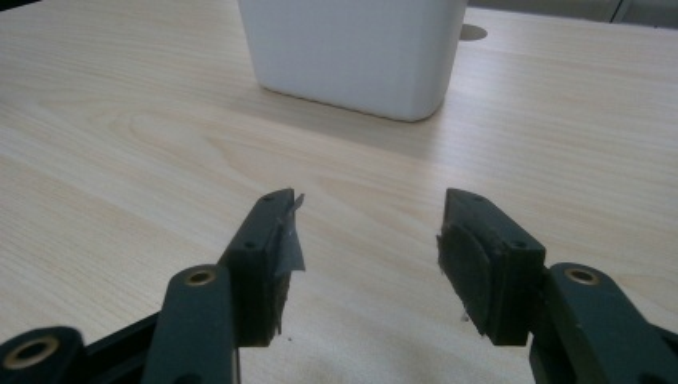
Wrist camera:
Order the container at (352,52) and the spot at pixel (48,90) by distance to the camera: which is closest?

the container at (352,52)

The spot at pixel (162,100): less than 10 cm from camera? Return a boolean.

false

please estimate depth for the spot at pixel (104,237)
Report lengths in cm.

17.0 cm

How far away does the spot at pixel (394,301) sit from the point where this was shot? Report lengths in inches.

5.6 in

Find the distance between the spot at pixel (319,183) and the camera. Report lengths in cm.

19.4 cm

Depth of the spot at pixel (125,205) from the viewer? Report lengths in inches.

7.3 in

